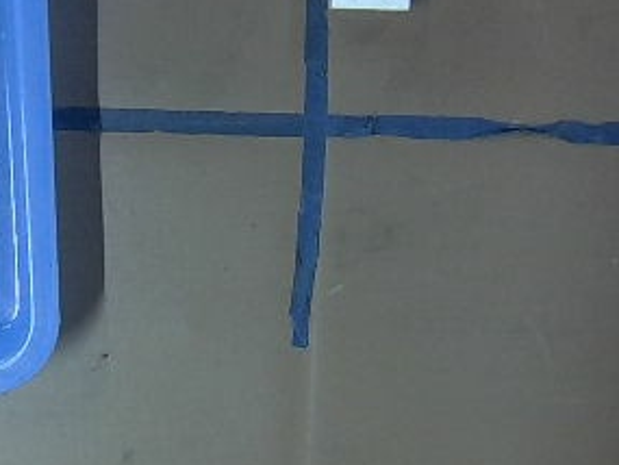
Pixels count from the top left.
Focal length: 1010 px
- Camera distance of point (381, 324) (centimeters)? No need to be exact. Write numbers in words.
- Forty-seven centimetres.
- Straight-line distance, point (135, 101) to point (407, 203) (centimeters)? No need to be exact. Write numbers in words.
- Thirteen centimetres.
- Please report the distance between the lens and point (168, 116). Answer in centimeters. No need to be exact. Write numbers in words.
- Forty-five centimetres.
- How far off is point (518, 359) from point (381, 324) (centimeters)? No need to be exact. Write numbers in words.
- Seven centimetres.
- Does point (518, 359) sit beyond the 100 centimetres mark from the camera? (yes/no)
- No.
